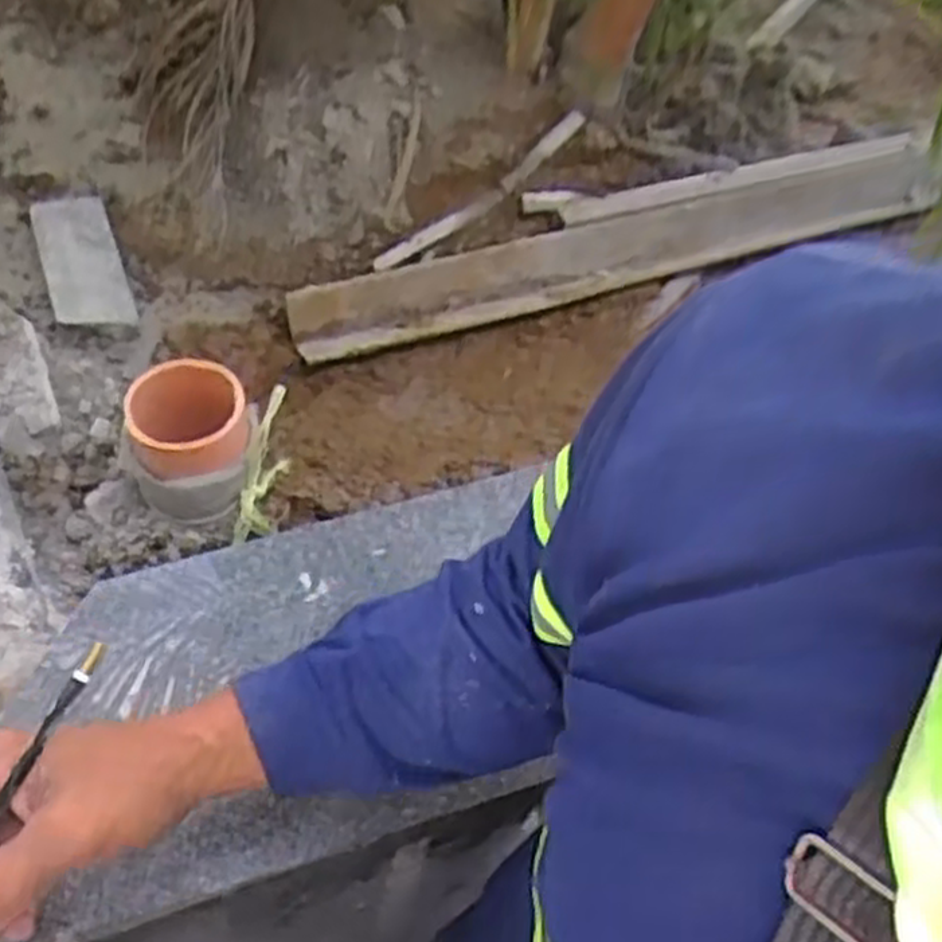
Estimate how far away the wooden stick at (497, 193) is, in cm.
97.1
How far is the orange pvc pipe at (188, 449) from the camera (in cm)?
74.5
